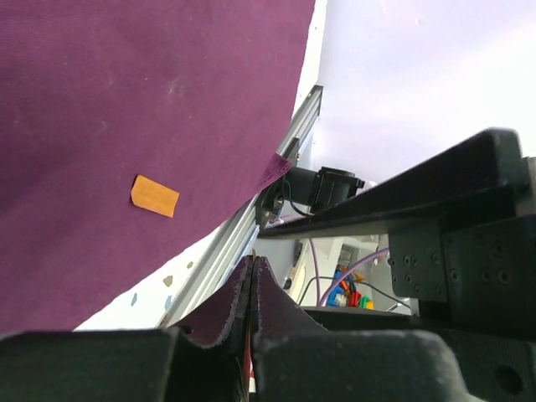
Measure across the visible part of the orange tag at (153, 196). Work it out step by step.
Real size ≈ 2.0 cm
Edge pixels: (150, 209), (158, 183)
Size in the image = √((158 - 150)² + (209 - 183)²) = 27 px
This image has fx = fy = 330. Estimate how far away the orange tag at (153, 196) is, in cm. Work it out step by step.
Depth = focal length · real size / size in the image = 330 · 2.0 / 27 = 24.4 cm
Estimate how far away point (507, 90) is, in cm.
62.0
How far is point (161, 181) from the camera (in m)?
0.243
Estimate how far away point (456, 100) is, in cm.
66.2
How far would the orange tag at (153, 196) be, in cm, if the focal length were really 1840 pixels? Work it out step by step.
Depth = focal length · real size / size in the image = 1840 · 2.0 / 27 = 136.3 cm
